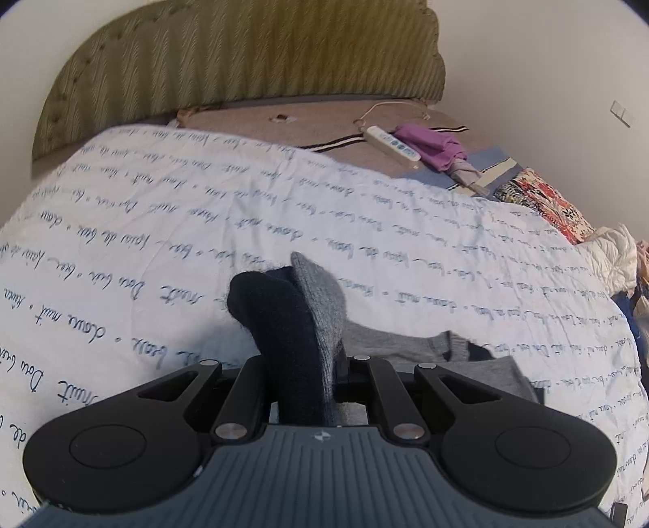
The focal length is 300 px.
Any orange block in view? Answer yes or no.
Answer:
No.
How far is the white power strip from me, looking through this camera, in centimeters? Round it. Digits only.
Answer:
77
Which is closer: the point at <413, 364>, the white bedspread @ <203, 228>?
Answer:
point at <413, 364>
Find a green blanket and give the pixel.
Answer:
Green blanket not visible.
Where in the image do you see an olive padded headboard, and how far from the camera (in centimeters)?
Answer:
<243, 57>, 67 cm
